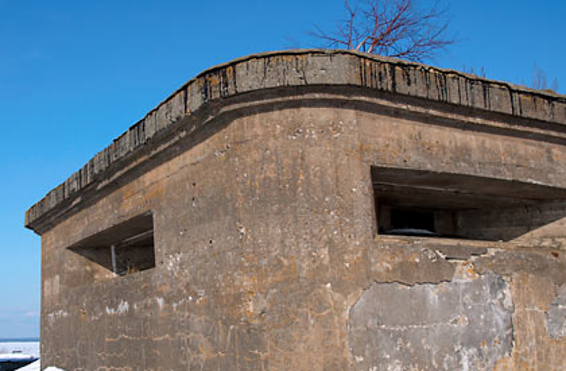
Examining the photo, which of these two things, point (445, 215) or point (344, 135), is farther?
point (445, 215)

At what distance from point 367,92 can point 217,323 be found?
1.92 m

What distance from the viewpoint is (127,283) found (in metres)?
5.69

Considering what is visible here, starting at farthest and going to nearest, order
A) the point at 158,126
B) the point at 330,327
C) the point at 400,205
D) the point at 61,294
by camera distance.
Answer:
the point at 61,294
the point at 400,205
the point at 158,126
the point at 330,327

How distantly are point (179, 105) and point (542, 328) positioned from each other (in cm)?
320

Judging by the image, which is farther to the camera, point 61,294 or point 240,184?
point 61,294

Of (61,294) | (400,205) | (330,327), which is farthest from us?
(61,294)

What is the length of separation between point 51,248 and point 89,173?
2065 millimetres

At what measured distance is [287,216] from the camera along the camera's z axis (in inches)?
167

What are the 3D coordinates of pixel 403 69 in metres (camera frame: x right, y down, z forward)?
(0.85, -0.82, 4.58)

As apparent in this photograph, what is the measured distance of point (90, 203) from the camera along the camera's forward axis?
268 inches

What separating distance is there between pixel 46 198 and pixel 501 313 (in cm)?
550

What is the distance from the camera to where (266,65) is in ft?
14.2

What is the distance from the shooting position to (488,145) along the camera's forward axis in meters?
5.11

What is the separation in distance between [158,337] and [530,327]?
2878mm

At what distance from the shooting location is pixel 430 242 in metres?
4.57

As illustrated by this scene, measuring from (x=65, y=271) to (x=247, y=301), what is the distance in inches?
159

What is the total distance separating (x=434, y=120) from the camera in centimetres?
486

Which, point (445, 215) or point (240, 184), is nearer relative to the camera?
point (240, 184)

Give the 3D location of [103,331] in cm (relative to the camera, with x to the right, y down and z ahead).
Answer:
(-178, 144, 619)

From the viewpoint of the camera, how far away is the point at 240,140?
4.46m

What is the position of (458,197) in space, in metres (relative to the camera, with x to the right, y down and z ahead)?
(1.53, 0.11, 5.68)

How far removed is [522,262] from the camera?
4.91 metres
